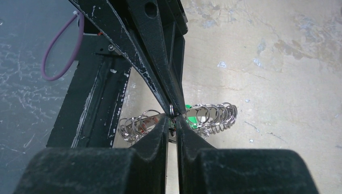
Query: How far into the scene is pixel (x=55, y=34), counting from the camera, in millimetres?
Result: Somewhere near 382 millimetres.
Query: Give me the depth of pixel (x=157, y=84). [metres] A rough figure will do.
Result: Looks like 0.13 metres.
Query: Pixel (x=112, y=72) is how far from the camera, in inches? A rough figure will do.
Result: It's roughly 13 inches from the lens.
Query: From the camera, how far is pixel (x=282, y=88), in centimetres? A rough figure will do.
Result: Depth: 32 centimetres.
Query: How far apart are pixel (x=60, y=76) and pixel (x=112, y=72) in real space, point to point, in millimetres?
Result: My estimate is 88 millimetres.
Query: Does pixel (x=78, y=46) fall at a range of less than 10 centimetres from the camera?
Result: no
